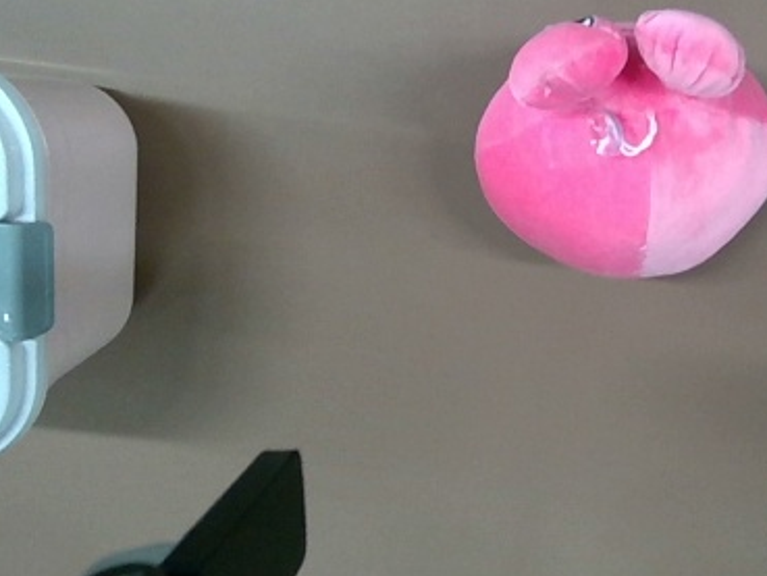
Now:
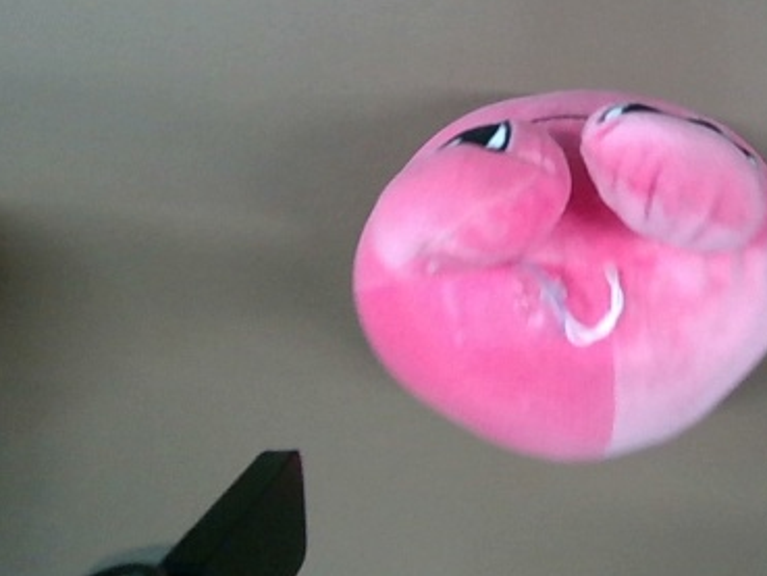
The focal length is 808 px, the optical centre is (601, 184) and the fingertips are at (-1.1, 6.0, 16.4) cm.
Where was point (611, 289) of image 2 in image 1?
[650, 122]
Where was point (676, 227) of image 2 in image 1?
[689, 72]
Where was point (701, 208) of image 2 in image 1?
[704, 58]
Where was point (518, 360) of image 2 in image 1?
[589, 176]
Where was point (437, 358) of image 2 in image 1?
[535, 183]
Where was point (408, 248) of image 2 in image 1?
[534, 77]
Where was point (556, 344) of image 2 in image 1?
[614, 159]
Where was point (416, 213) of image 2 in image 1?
[541, 55]
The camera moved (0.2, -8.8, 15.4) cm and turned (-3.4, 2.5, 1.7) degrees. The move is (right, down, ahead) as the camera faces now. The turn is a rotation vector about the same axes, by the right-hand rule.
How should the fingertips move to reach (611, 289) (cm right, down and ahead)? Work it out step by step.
Match in image 1: (650, 122)
Lens distortion: small
With the camera's turn undone = (650, 122) rotated by (3.4, -2.5, -1.7) degrees = (612, 73)
Parallax in y = 73 - 289 = -216 px
Pixels from centre = 73 - 184 = -111 px
Depth = (focal length * move down - pixels from centre * move ahead) / parallax = (808 * (-8.8) - (-111) * 15.4) / (-216) = (-7110.4 - (-1709.4)) / (-216) = -5401 / (-216) = 25.0 cm
Right of the camera = (x - centre x) * depth / focal length = (611 - 601) * 25.0 / 808 = 0.3 cm
Down from the camera = (y - centre y) * depth / focal length = (289 - 184) * 25.0 / 808 = 3.2 cm
From the fingertips = (right, down, depth) - fingertips = (0.3, 3.2, 25.0) - (-1.1, 6.0, 16.4) = (1.4, -2.8, 8.6) cm
If I closed now, would that point be between the fingertips? no
